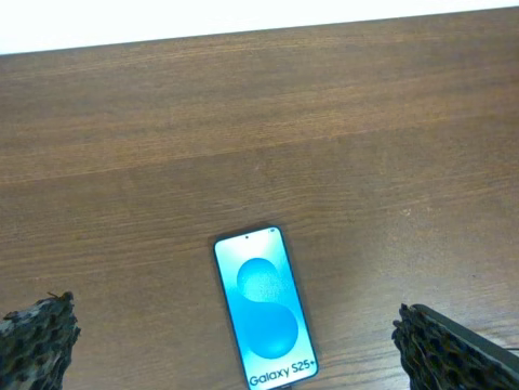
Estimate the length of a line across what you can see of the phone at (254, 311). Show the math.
Actual span ≈ 7.2 cm
Edge pixels: (231, 318), (298, 299)
Span in the image = √((298 - 231)² + (318 - 299)²) = 70 px
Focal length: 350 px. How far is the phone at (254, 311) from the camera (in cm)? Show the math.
Distance from the camera = focal length × actual span / span in the image = 350 × 7.2 / 70 = 36.0 cm
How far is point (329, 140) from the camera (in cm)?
41.4
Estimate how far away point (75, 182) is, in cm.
37.2
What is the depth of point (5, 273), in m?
0.348
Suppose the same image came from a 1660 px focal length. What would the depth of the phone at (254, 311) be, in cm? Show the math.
Distance from the camera = focal length × actual span / span in the image = 1660 × 7.2 / 70 = 170.7 cm
